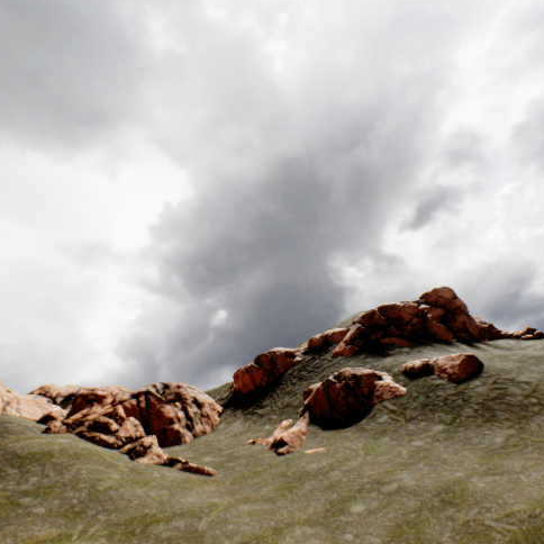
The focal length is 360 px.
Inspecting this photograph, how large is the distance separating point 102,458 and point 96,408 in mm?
8203

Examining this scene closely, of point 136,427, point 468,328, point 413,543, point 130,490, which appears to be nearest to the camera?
point 413,543

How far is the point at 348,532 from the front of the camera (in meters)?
11.5

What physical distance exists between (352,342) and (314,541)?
23261 millimetres

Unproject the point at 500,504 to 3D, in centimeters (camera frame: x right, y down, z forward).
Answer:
(717, 733, 1100)

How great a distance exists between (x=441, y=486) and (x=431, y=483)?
0.45 m

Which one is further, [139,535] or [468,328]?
[468,328]

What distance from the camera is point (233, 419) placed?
31997 millimetres

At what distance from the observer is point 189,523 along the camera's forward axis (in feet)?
42.2

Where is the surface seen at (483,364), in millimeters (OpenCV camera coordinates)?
(14018, 6280, 23372)

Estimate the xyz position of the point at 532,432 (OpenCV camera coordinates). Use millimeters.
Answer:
(11803, 7360, 15948)

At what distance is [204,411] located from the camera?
32.2 metres

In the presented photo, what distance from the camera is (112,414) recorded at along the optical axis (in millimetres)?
23579

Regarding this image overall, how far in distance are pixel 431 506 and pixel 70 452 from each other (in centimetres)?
1635

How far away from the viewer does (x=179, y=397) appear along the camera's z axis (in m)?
31.8

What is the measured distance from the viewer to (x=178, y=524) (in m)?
12.8

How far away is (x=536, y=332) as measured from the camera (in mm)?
38457

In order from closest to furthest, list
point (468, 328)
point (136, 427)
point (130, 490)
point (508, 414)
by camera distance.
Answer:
1. point (130, 490)
2. point (508, 414)
3. point (136, 427)
4. point (468, 328)

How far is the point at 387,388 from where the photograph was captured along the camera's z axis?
80.5 feet

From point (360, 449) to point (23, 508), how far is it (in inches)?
594

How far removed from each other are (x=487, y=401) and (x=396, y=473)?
7.89m

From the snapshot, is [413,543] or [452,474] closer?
[413,543]

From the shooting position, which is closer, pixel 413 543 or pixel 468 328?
pixel 413 543
